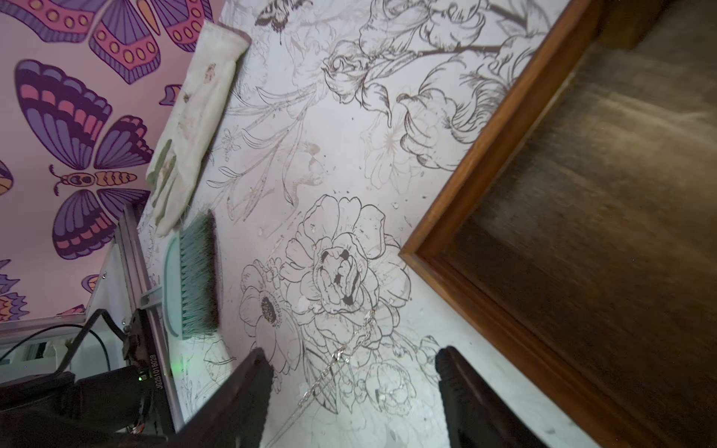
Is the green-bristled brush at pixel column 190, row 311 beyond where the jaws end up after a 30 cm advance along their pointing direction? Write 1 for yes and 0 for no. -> 0
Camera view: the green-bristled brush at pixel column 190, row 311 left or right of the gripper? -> Left.
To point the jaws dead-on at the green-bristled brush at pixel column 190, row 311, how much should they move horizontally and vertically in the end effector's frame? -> Left by 17.9 cm / down by 12.0 cm.
